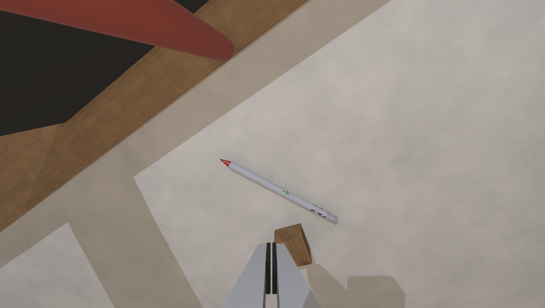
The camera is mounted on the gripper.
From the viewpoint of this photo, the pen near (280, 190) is 8.7 inches away.
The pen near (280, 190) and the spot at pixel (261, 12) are 30.5 inches apart.
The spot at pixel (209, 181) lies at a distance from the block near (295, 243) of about 4.3 inches.
